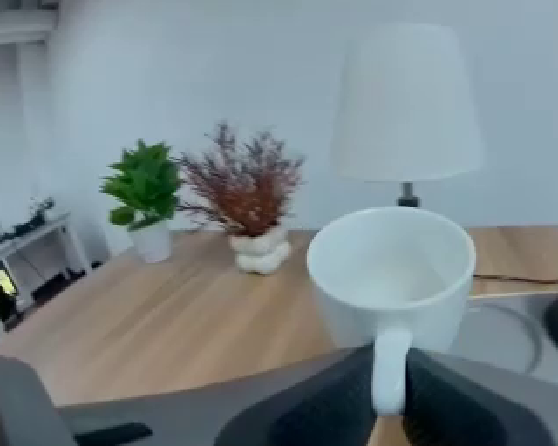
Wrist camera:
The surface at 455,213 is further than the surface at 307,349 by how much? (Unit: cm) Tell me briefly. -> About 16.4 cm further away.
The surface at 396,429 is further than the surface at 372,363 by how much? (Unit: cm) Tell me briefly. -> About 10.0 cm further away.
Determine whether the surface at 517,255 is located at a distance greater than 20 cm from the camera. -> yes
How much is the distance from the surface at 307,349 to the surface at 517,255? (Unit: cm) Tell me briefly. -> approx 39.1 cm
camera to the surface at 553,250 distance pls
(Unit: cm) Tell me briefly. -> It's 30.0 cm away.
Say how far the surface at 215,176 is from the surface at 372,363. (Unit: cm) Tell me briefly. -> That's roughly 41.4 cm.
